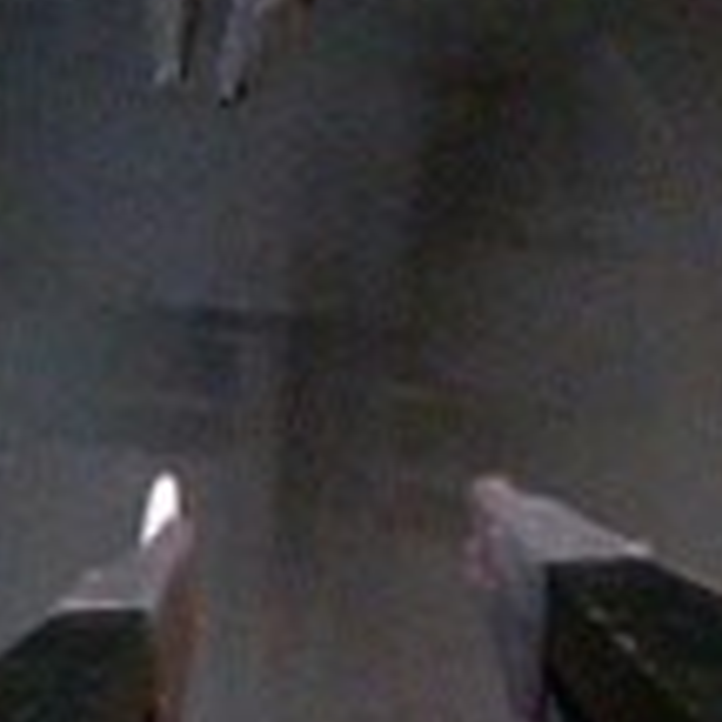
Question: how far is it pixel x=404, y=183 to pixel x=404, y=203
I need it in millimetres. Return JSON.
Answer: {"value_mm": 11}

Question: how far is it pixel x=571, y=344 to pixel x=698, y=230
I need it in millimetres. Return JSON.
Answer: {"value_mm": 88}

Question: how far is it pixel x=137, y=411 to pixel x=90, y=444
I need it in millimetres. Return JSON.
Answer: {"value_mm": 22}

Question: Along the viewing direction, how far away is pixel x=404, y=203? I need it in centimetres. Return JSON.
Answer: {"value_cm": 49.4}

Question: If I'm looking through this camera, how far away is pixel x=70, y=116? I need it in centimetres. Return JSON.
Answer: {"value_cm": 50.7}

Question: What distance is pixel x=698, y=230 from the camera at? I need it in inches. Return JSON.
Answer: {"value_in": 19.6}

